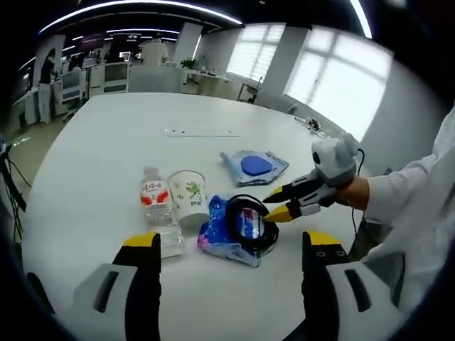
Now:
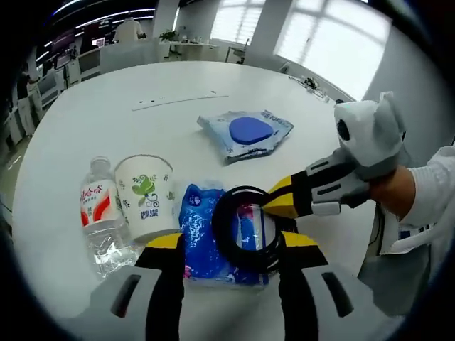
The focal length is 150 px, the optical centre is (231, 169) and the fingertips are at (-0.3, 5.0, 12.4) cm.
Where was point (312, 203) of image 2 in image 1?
[301, 207]
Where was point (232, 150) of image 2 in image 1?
[242, 178]
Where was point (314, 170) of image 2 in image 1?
[297, 183]
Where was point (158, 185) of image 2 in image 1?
[201, 190]
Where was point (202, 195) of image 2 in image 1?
[221, 203]
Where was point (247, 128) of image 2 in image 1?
[254, 164]
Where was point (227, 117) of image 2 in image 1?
[240, 154]
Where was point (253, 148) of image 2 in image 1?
[256, 179]
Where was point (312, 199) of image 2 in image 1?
[300, 204]
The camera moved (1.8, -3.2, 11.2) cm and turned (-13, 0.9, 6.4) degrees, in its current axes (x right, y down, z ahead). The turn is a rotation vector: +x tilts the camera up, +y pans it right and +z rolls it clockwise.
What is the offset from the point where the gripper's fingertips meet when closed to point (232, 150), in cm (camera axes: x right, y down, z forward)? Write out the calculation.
Match in image 1: (242, 178)
Lens distortion: small
Without the rotation = (242, 178) rotated by (13, -0.9, -6.4) degrees = (239, 143)
Parallax in x = 239 - 232 = 7 px, too small to triangulate
Depth by eye: about 25.8 cm
Right of the camera: about 0.2 cm
Down from the camera: about -3.1 cm
From the fingertips = (right, down, depth) - fingertips = (0.2, -3.1, 25.8) - (-0.3, 5.0, 12.4) = (0.5, -8.1, 13.4) cm
Is that point where the fingertips would close? no
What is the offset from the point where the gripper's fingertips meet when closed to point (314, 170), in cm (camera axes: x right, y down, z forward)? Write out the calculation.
Match in image 1: (297, 183)
Lens distortion: too large to triangulate
Depth by eye: about 17.0 cm
Right of the camera: about 10.5 cm
Down from the camera: about 0.2 cm
From the fingertips = (right, down, depth) - fingertips = (10.5, 0.2, 17.0) - (-0.3, 5.0, 12.4) = (10.8, -4.8, 4.6) cm
Is that point where the fingertips would close? no
